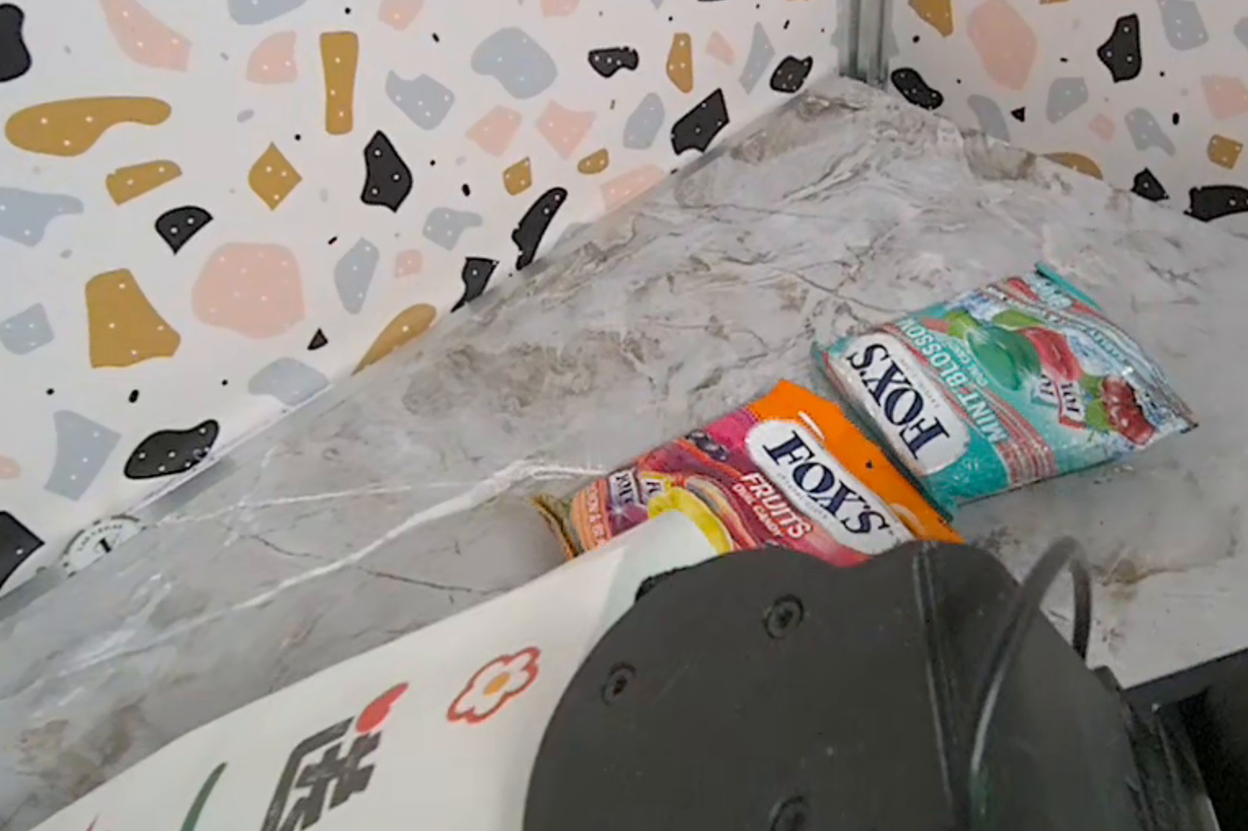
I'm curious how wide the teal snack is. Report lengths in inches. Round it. 6 in.
